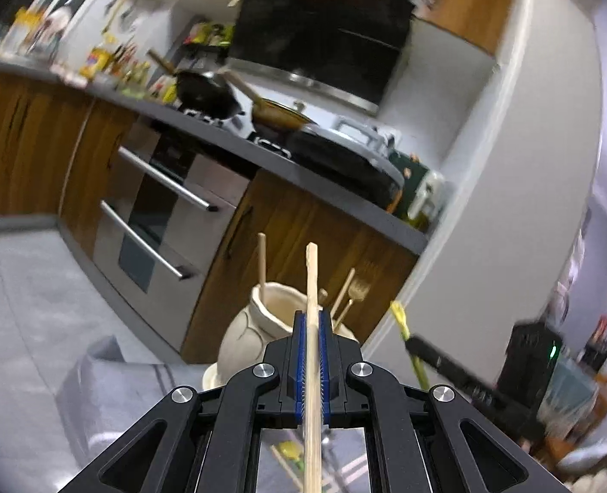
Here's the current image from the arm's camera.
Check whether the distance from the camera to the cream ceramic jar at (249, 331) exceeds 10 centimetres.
yes

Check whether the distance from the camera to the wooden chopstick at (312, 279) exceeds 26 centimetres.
no

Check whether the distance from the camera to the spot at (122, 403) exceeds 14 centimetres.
yes

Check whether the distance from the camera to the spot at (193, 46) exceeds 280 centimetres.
no

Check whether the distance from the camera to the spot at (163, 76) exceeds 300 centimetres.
no

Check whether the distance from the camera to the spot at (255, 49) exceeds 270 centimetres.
no

